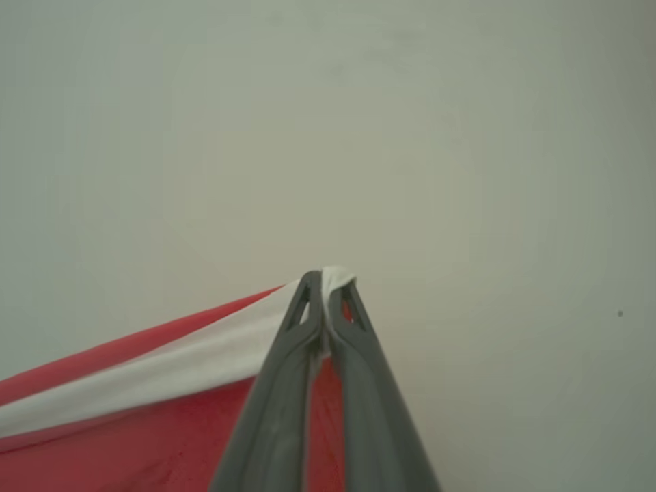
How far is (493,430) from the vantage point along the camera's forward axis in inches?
12.61

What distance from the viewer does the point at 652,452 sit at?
29.9 centimetres

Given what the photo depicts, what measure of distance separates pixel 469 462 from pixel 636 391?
18.2cm

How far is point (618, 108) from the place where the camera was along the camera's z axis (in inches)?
12.49

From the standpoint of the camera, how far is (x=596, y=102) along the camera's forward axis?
323 millimetres

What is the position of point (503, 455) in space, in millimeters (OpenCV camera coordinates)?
(181, 216, 318)

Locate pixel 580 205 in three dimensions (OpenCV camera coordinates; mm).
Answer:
(248, -40, 319)

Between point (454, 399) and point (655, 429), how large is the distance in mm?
206

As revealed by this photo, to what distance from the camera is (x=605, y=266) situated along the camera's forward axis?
310 millimetres

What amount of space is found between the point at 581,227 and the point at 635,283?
76 mm

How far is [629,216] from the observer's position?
30.8 cm

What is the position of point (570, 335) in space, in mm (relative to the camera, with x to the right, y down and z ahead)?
(242, 89, 315)

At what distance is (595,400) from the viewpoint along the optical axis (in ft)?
1.012

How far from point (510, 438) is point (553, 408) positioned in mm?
53

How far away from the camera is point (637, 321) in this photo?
0.996 ft

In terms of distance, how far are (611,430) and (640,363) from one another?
74mm

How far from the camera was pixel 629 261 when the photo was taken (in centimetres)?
30.6

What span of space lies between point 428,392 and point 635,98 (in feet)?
1.173
